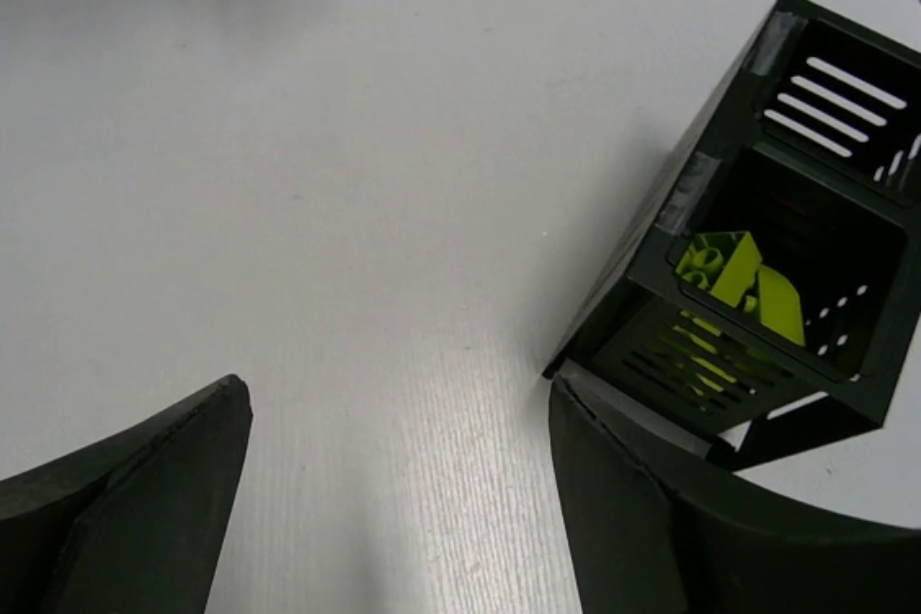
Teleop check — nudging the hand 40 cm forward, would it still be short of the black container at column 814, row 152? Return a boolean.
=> False
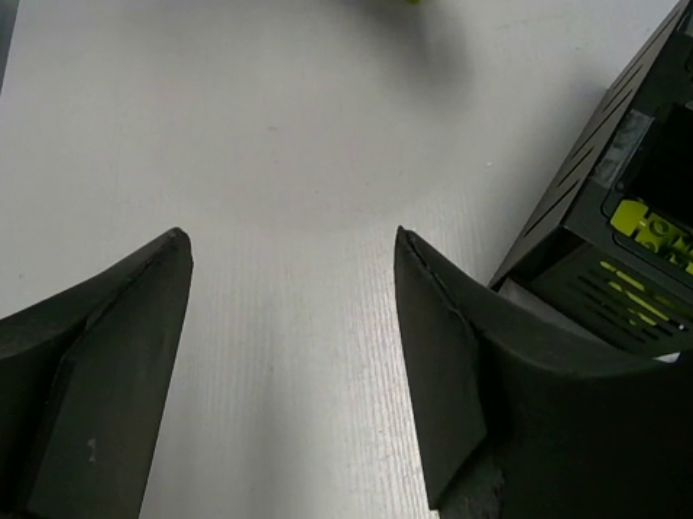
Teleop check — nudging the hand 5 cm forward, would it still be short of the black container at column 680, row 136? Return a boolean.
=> True
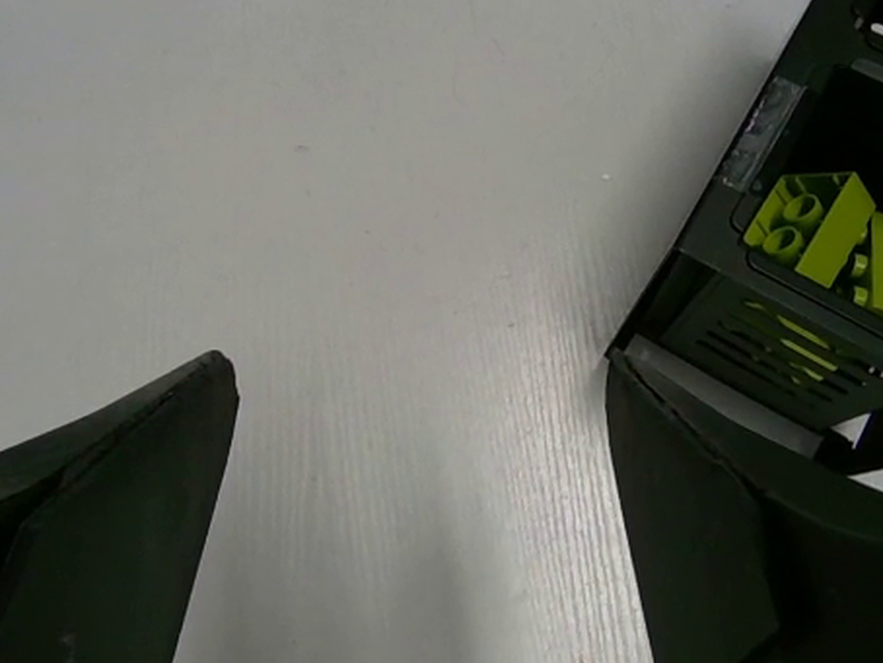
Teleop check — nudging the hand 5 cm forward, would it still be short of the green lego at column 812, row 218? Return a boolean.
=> True
